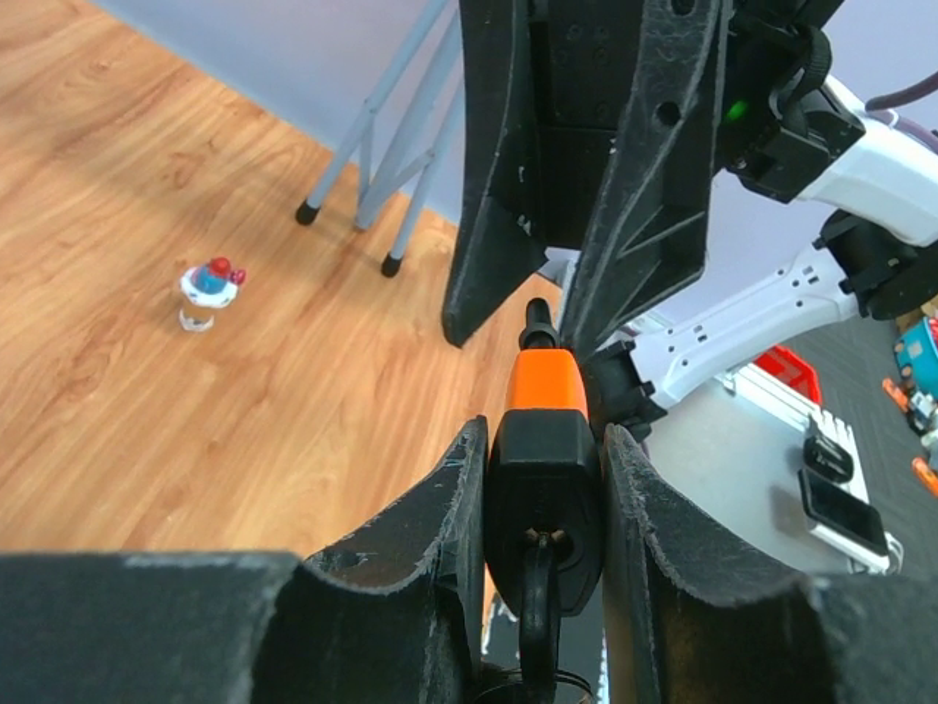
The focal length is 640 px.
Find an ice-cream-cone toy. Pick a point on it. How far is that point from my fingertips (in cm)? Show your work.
Where the fingertips would meet: pixel (549, 432), depth ≈ 14.9 cm
Ice-cream-cone toy: pixel (213, 282), depth ≈ 50.1 cm
Ahead = object depth - fingertip depth = 50.1 - 14.9 = 35.2 cm
Right of the fingertips ≈ -27.0 cm
Down from the fingertips ≈ -7.8 cm
Distance = sqrt(ahead^2 + right^2 + down^2) = sqrt(35.2^2 + (-27.0)^2 + (-7.8)^2) = 45.0 cm
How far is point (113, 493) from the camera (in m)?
0.436
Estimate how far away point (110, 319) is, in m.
0.502
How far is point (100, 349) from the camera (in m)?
0.484
